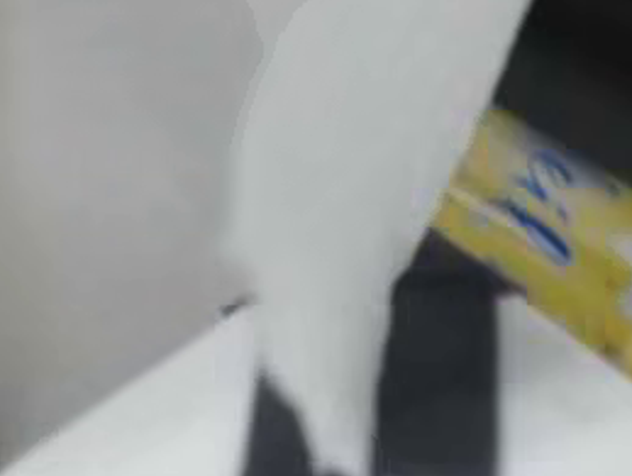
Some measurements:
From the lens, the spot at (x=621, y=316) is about 349 millimetres away.
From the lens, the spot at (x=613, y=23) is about 529 millimetres away.
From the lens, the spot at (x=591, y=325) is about 349 millimetres away.
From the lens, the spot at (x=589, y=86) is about 538 millimetres away.
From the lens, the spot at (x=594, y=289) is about 353 millimetres away.
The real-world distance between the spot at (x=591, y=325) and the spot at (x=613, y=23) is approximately 206 millimetres.
